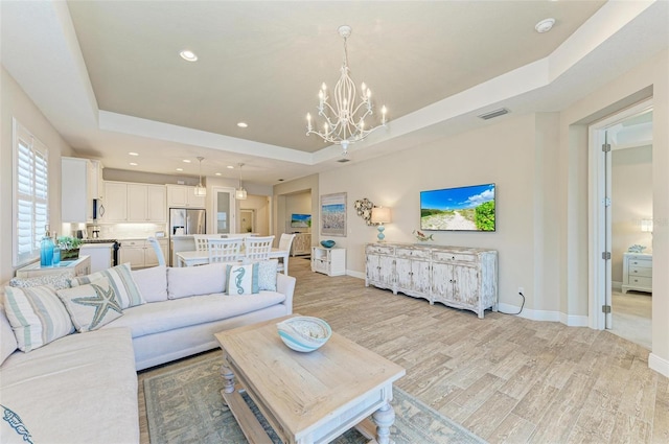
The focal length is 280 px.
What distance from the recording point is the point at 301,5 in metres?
2.08

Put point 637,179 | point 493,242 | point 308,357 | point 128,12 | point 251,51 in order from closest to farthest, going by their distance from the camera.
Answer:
1. point 308,357
2. point 128,12
3. point 251,51
4. point 493,242
5. point 637,179

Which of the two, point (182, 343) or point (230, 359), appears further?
point (182, 343)

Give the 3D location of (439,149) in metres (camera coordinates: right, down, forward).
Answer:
(1.75, -1.20, 4.63)

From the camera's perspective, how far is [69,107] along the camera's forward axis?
3.18 meters

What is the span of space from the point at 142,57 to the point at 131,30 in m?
0.42

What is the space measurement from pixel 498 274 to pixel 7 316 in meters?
4.88

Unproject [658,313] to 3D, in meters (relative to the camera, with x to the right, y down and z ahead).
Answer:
(2.73, 0.78, 2.34)

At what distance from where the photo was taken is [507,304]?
3.81 meters

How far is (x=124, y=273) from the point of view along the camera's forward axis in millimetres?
2676

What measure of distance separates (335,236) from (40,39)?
5.66 meters

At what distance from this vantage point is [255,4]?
81.4 inches

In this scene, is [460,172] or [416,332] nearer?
[416,332]

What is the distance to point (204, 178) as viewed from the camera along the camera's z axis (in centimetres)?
795

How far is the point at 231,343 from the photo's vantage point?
1892 millimetres

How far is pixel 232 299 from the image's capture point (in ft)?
9.43

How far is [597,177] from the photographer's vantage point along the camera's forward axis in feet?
10.5

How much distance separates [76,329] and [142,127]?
332 centimetres

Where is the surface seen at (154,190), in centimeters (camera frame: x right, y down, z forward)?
(-463, -81, 713)

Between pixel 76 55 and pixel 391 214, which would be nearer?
pixel 76 55

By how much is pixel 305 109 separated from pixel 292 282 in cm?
243

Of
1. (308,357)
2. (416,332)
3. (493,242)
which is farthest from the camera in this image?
(493,242)

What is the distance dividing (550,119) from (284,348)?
4.07 meters
